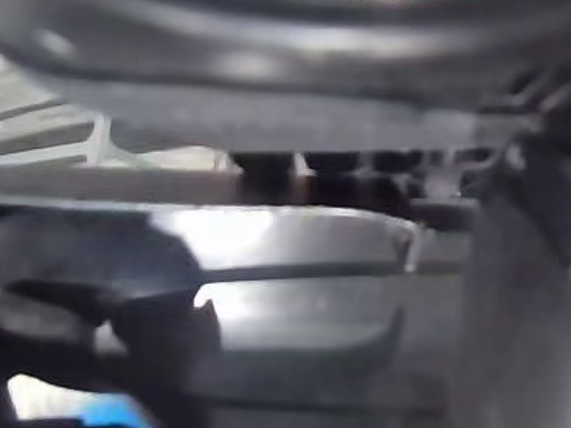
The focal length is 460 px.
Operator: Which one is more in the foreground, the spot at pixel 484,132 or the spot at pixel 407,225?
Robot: The spot at pixel 484,132
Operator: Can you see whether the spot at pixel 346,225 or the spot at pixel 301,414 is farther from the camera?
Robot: The spot at pixel 301,414
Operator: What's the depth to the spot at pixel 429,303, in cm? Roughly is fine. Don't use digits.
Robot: Ten centimetres
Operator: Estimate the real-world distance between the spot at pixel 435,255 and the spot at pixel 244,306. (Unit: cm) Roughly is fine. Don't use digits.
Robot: Five centimetres
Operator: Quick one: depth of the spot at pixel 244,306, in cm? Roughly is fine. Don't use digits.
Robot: Eleven centimetres
